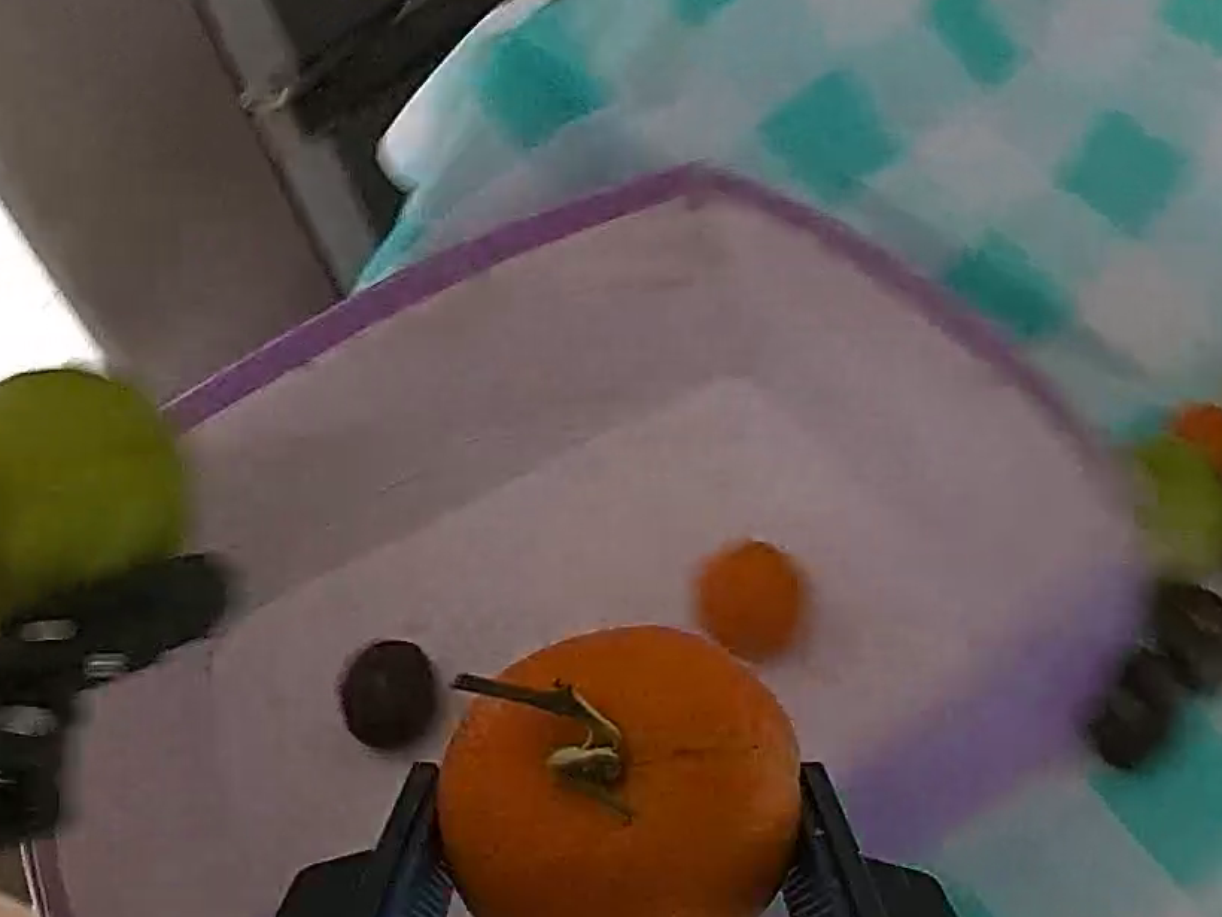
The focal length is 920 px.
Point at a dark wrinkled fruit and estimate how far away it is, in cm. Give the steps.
Pixel: (389, 695)
Endpoints: (376, 641), (402, 745)
Span in pixels = sqrt((402 - 376)^2 + (745 - 641)^2) = 107 px
True span: about 4.2 cm
Depth = focal length * true span / span in pixels = 920 * 4.2 / 107 = 36.1 cm
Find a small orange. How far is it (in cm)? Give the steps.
Pixel: (745, 588)
Endpoints: (695, 600), (805, 600)
Span in pixels = 805 - 695 = 110 px
True span: about 4.0 cm
Depth = focal length * true span / span in pixels = 920 * 4.0 / 110 = 33.5 cm
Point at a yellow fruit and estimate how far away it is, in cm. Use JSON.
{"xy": [58, 486], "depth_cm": 15.3}
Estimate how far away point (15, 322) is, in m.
1.074
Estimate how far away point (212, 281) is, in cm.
83.3
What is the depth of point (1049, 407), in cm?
24.6
